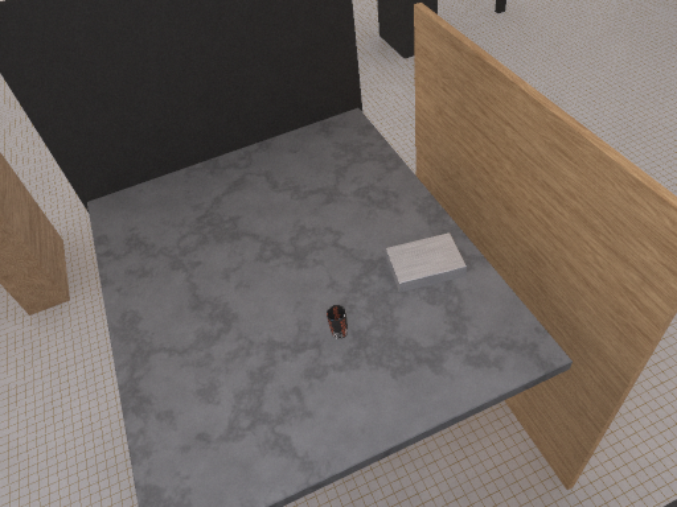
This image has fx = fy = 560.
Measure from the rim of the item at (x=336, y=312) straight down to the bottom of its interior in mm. 57 mm
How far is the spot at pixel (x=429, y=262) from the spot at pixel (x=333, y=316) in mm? 217 mm
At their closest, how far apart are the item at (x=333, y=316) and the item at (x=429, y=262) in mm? 124 mm
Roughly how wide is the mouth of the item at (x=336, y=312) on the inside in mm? 32 mm
